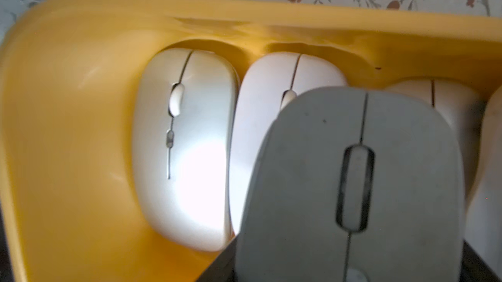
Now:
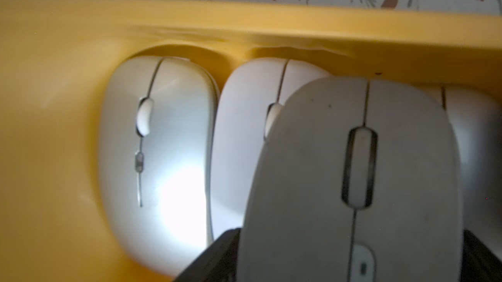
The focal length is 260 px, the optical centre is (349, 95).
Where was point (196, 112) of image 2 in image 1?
[221, 97]
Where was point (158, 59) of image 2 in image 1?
[188, 51]
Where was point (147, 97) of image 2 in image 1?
[179, 83]
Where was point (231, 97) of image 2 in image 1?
[251, 85]
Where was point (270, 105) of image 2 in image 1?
[285, 92]
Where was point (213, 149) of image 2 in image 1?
[233, 129]
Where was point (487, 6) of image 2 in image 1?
[476, 11]
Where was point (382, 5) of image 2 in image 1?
[386, 9]
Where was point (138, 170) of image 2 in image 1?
[168, 146]
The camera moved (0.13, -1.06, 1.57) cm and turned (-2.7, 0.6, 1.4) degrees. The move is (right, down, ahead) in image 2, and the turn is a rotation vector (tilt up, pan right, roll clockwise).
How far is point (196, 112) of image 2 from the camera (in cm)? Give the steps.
Match in image 1: (221, 97)
Lens distortion: small
Without the rotation = (221, 97) rotated by (2.7, -0.6, -1.4) degrees = (217, 88)
Disparity in y = 88 − 112 = -24 px
Pixels from centre = 88 − 95 = -7 px
Depth = (focal length × move down − pixels from centre × move ahead) / disparity = (260 × (-1.06) − (-7) × 1.57) / (-24) = (-275.6 − (-10.99)) / (-24) = -264.61 / (-24) = 11.0 cm
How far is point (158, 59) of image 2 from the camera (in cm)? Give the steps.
Match in image 1: (188, 51)
Lens distortion: small
Without the rotation = (188, 51) rotated by (2.7, -0.6, -1.4) degrees = (182, 42)
Disparity in x = 182 − 158 = 24 px
Pixels from centre = 182 − 349 = -167 px
Depth = (focal length × move right − pixels from centre × move ahead) / disparity = (260 × 0.13 − (-167) × 1.57) / 24 = (33.8 − (-262.19)) / 24 = 295.99 / 24 = 12.3 cm
